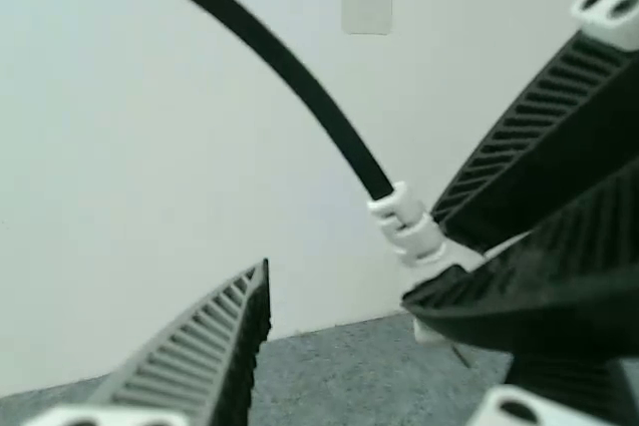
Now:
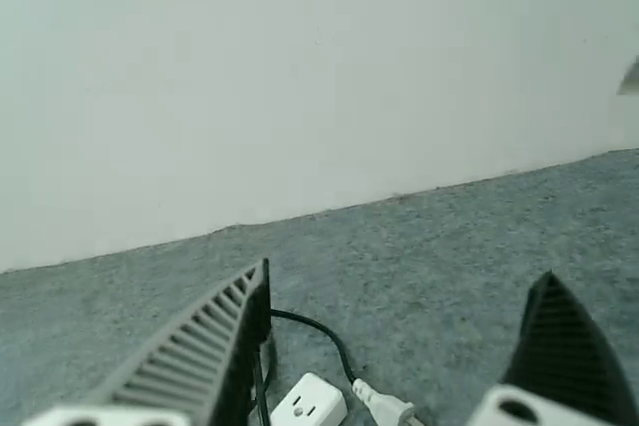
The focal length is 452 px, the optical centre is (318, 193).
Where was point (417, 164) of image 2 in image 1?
[315, 300]
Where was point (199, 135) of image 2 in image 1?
[100, 274]
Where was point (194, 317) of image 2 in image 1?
on the gripper
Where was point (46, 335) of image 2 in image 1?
out of view
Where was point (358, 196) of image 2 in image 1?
hidden
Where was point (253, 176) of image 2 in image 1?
[154, 314]
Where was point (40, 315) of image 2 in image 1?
out of view
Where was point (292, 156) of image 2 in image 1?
[195, 294]
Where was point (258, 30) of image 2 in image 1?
[169, 179]
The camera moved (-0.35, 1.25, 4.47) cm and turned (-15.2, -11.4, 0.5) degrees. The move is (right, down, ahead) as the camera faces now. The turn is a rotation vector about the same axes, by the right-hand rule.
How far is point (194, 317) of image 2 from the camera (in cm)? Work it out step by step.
In image 1: it moves with the camera, so can't triangulate
Estimated depth: about 9.8 cm
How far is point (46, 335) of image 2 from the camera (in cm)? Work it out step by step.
In image 1: out of view, so can't triangulate
Estimated depth: about 38.5 cm
